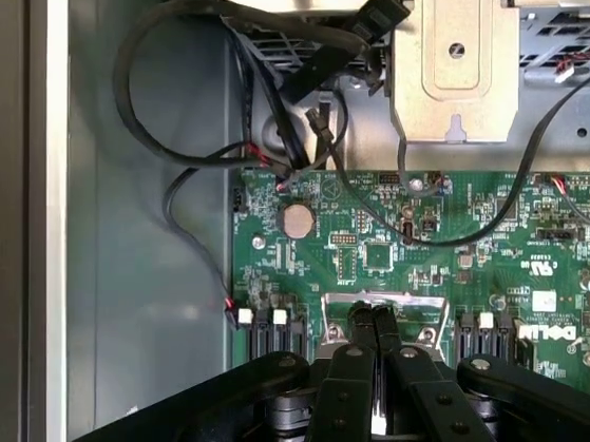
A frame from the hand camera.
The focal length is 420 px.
For a two-finger grasp, how wide is the coin battery?

0.018 m

Who's farther from the camera here, the metal bracket or the coin battery?

the coin battery

